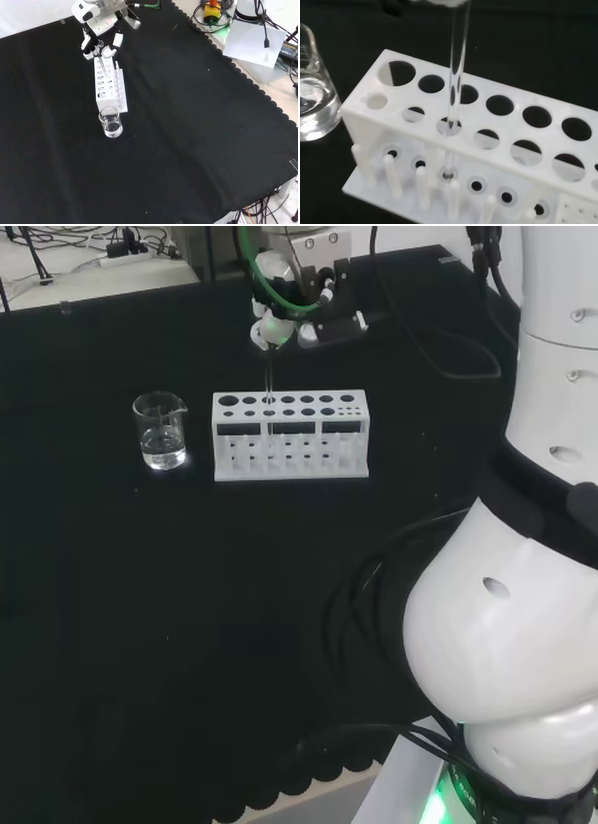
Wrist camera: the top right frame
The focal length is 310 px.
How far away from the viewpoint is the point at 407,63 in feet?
0.87

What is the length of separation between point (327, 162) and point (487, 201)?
0.545 feet

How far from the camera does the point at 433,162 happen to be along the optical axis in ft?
0.79

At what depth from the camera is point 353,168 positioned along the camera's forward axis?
29.8cm

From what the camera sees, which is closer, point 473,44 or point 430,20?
point 473,44

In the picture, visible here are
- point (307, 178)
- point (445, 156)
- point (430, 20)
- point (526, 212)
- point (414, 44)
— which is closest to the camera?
point (526, 212)

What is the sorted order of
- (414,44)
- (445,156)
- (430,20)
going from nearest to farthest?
(445,156)
(414,44)
(430,20)

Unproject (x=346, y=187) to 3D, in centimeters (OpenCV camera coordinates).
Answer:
(-9.2, 6.9, 28.3)

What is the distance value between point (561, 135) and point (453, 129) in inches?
2.99

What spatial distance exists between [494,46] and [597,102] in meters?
0.14

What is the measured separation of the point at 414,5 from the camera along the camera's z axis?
44.6 cm

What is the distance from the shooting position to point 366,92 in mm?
242

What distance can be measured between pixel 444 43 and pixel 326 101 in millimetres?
171

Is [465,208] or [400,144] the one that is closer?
[465,208]

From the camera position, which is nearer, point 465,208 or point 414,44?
point 465,208

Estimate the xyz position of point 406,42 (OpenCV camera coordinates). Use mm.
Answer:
(-54, -89, 402)

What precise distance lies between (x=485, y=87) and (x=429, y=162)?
0.244 feet

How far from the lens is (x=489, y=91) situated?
0.24 m

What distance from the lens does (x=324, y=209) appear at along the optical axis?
0.899ft

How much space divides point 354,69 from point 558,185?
270mm

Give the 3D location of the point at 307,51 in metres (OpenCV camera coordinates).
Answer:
(-0.133, -0.057, 0.297)

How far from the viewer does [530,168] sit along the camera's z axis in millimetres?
205

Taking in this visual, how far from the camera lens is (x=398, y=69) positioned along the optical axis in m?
0.37
